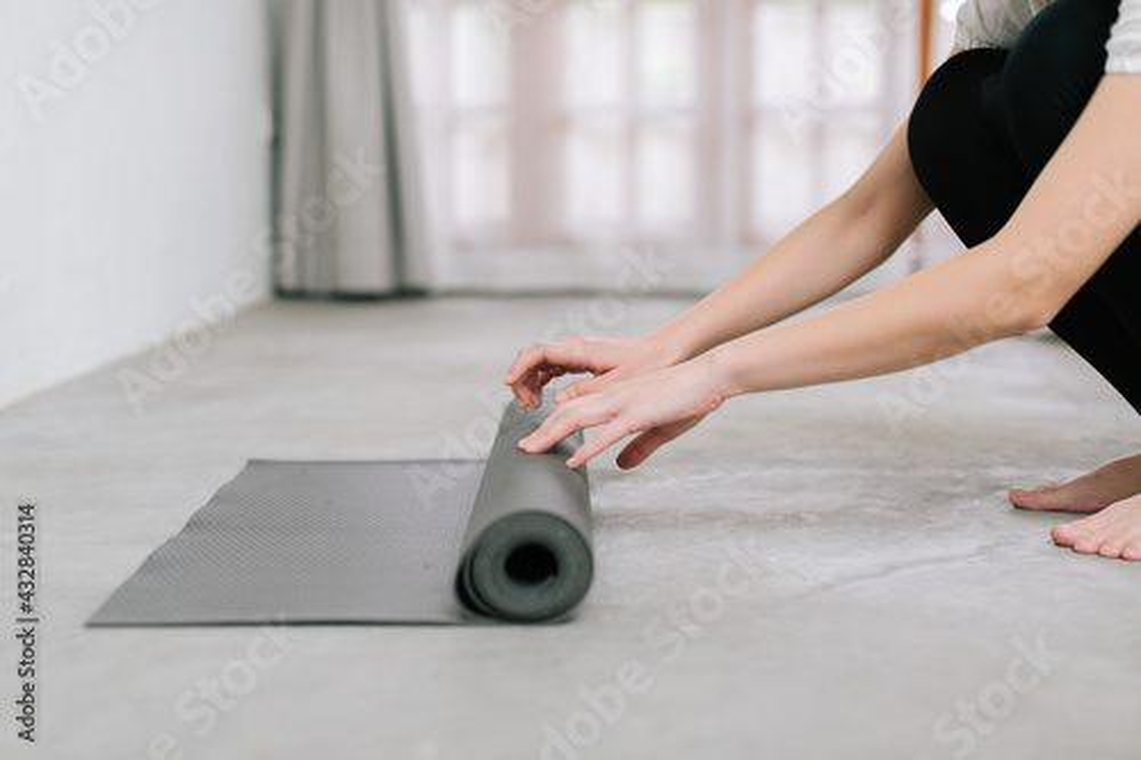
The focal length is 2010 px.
Q1. Compute the depth of the gray yoga mat located at (x=375, y=542) in camera coordinates.
(A) 1.61 m (B) 0.98 m
A1. (A) 1.61 m

Q2. Is the gap between the camera and point (x=1080, y=560) smaller than 1.1 m?
(A) No (B) Yes
A2. (A) No

Q3. Guess how far point (x=473, y=628) is from the lens.
(A) 1.42 m (B) 2.94 m (C) 6.08 m
A3. (A) 1.42 m

